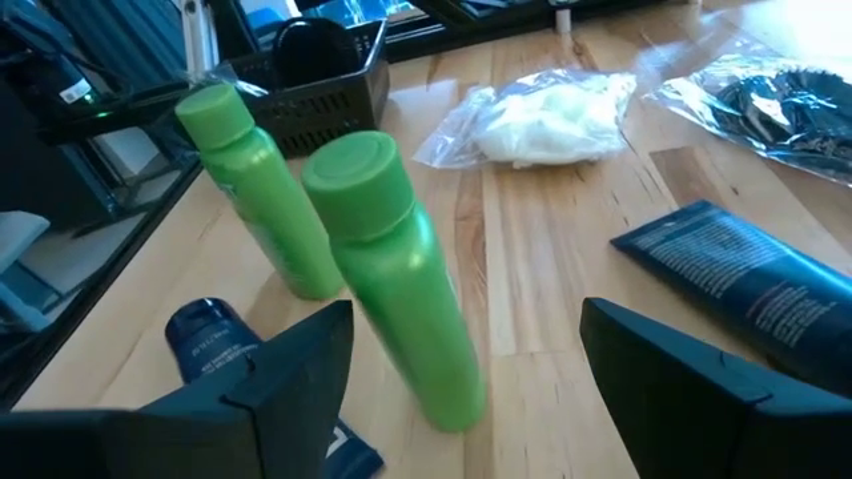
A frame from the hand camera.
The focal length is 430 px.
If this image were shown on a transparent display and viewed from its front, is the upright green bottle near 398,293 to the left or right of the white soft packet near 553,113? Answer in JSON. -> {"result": "left"}
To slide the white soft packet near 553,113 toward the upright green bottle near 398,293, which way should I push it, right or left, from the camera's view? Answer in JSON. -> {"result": "left"}
